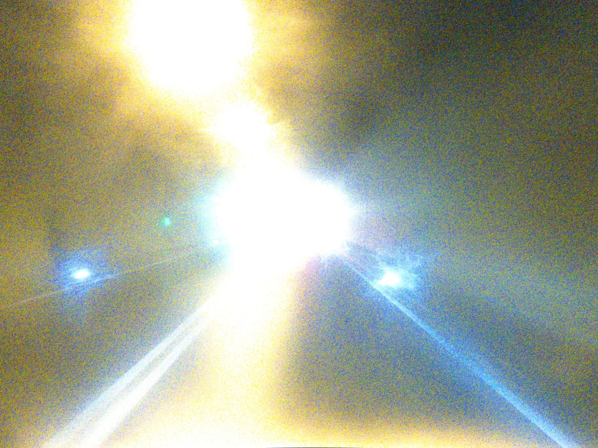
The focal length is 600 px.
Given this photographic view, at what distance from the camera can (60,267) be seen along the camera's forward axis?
1770 cm

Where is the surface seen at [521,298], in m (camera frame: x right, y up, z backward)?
(3.46, -1.10, -9.28)

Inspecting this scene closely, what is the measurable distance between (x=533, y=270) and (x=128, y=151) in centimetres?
1704

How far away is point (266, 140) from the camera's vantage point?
26545 millimetres

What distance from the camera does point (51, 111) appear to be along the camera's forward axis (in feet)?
51.7

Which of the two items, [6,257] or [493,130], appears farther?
[6,257]

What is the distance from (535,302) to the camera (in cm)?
880

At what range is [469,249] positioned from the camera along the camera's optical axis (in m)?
12.5

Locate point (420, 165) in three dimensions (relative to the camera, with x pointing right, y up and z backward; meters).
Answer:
(3.64, 1.67, -17.92)

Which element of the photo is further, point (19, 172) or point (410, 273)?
point (410, 273)

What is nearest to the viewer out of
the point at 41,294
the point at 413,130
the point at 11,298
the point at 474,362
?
the point at 474,362

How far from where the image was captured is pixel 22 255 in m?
14.7

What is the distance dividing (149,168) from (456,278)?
17.1 m

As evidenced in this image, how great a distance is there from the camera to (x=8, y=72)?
12.8 metres

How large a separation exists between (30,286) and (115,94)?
20.7ft

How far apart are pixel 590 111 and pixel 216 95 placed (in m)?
11.3

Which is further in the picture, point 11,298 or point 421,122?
point 421,122

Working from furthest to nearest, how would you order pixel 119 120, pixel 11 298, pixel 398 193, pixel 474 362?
pixel 398 193
pixel 119 120
pixel 11 298
pixel 474 362

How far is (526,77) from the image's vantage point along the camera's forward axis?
904 cm

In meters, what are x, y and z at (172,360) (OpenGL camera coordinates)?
(-1.42, -1.47, -6.85)

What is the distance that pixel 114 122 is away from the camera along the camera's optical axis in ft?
65.0

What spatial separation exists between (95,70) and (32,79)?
1409 millimetres

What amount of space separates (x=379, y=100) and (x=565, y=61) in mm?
9859
